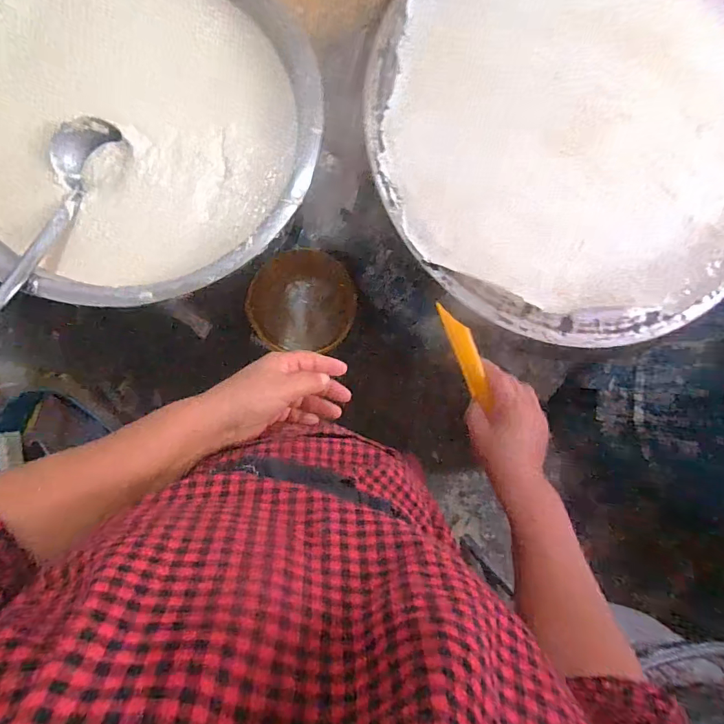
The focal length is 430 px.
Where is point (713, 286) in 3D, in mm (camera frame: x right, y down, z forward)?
(488, -106, 611)

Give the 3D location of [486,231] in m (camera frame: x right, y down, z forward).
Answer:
(0.172, -0.183, 0.600)

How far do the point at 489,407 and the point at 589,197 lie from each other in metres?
0.378

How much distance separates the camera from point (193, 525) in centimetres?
21.2

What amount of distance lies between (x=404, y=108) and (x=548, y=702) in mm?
622

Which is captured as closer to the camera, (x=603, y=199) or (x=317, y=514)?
(x=317, y=514)

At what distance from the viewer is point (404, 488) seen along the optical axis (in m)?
0.345

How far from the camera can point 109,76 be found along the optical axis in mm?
587

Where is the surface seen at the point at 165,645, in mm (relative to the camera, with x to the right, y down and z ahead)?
(-70, 100, 151)

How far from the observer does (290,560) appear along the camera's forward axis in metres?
0.206

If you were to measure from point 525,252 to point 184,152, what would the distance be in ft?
1.665

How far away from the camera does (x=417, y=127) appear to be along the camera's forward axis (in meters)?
0.580

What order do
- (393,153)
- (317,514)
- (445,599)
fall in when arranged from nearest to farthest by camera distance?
(445,599), (317,514), (393,153)

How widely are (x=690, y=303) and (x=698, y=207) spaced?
0.141 metres

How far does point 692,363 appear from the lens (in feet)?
2.925

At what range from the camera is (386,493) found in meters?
0.334

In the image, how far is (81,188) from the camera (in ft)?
1.924

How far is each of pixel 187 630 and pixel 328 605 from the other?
61 mm

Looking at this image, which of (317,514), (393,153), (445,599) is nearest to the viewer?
(445,599)

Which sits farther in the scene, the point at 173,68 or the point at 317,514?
the point at 173,68

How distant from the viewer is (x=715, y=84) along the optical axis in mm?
640

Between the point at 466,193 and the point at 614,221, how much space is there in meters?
0.215

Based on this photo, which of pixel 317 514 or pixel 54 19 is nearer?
pixel 317 514
